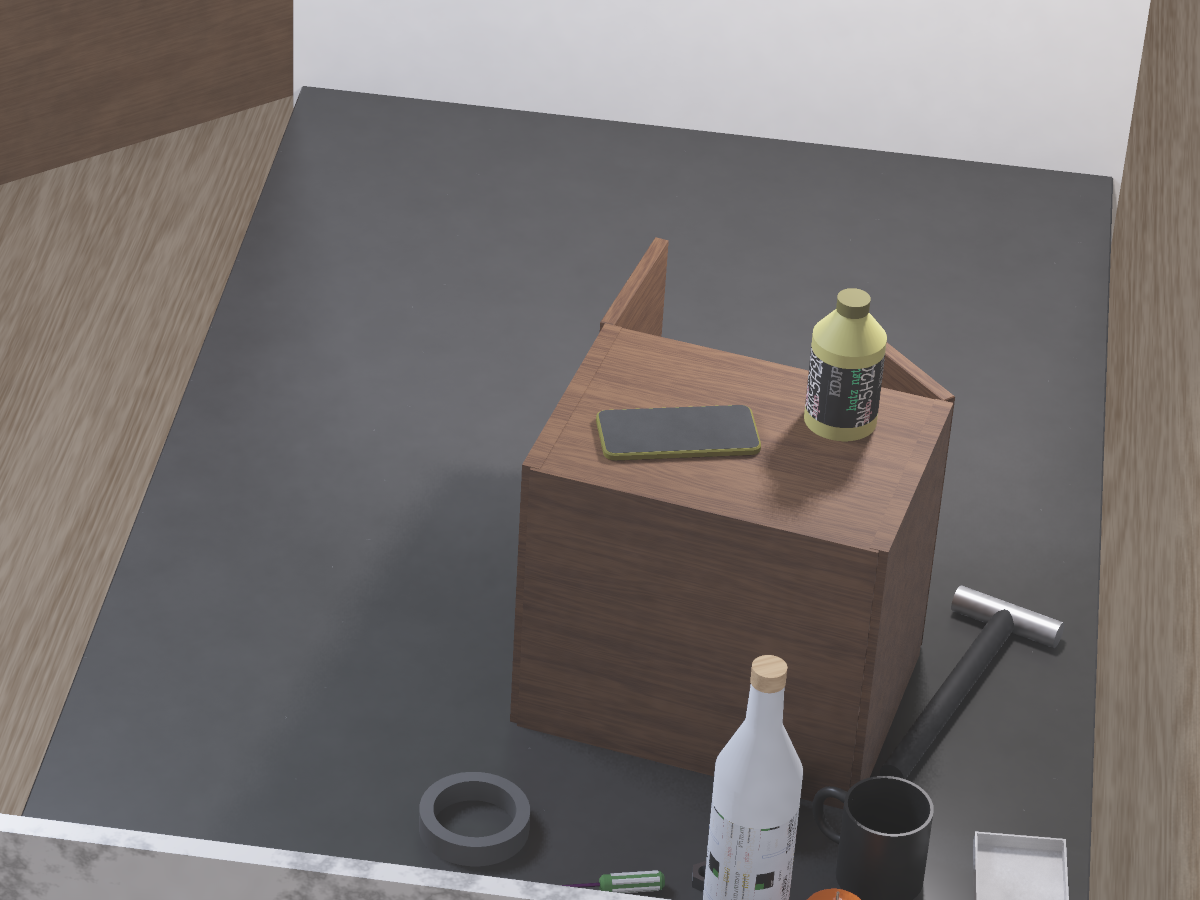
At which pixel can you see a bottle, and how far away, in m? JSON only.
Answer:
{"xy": [755, 798], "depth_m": 3.119}

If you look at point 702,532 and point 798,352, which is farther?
point 798,352

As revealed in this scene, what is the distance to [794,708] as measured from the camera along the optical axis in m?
3.34

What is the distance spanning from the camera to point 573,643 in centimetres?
337.8

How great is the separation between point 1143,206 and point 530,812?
266.0 cm

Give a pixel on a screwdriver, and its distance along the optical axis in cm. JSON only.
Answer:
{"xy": [628, 882], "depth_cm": 327.3}

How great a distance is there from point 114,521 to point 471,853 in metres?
1.79

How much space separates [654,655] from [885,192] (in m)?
1.06

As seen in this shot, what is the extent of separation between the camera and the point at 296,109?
433.0 centimetres

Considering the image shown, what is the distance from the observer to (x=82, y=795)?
335.1 centimetres

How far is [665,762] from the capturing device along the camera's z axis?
342.6 centimetres

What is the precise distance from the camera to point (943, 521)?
12.300 feet

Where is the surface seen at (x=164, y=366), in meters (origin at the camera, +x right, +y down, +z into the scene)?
(-0.630, -0.121, 5.273)

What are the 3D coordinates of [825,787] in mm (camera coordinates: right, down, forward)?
(204, 306, 3304)

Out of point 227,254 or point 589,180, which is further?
point 227,254

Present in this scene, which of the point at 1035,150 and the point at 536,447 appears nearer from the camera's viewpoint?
the point at 536,447

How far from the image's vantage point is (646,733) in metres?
3.41

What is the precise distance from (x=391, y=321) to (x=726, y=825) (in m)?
1.01

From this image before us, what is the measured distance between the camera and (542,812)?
3364 millimetres
